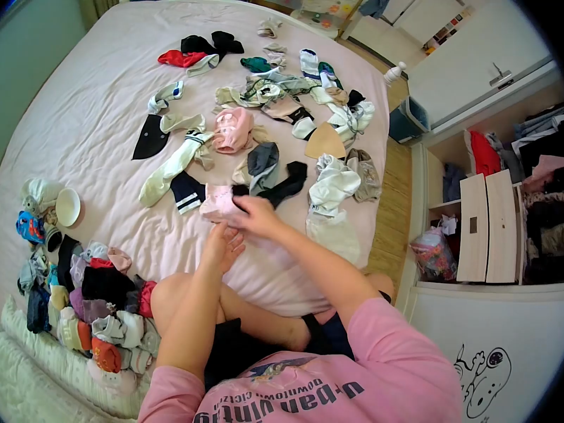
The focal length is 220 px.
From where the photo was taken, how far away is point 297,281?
55.7 cm

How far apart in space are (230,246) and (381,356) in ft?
1.261

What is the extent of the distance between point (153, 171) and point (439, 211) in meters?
1.522

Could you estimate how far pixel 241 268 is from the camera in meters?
0.522

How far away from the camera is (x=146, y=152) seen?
0.488 metres

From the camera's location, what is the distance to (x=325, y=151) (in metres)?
0.618

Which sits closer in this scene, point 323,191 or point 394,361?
point 394,361

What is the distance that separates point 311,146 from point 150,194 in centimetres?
46.3

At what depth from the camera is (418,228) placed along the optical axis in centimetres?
111.2

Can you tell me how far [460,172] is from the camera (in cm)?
120.9

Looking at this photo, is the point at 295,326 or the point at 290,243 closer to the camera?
the point at 290,243

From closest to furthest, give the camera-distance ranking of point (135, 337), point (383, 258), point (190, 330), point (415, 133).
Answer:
point (190, 330)
point (135, 337)
point (383, 258)
point (415, 133)

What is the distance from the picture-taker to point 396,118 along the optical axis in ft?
3.834

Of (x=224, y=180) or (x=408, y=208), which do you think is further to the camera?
(x=408, y=208)

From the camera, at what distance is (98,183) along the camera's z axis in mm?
430

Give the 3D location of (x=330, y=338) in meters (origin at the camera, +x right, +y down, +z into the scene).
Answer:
(0.132, 0.324, 0.476)

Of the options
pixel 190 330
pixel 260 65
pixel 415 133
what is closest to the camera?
pixel 190 330

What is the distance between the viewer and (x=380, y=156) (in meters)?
0.711

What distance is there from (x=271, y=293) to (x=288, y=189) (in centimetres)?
27.4

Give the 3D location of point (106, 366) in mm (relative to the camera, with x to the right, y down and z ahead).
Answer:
(-358, 325, 246)

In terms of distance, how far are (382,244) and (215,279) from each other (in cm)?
98.2

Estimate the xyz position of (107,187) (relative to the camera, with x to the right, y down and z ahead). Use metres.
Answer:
(-0.462, -0.068, 0.437)

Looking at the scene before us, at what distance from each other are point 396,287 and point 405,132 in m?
0.949
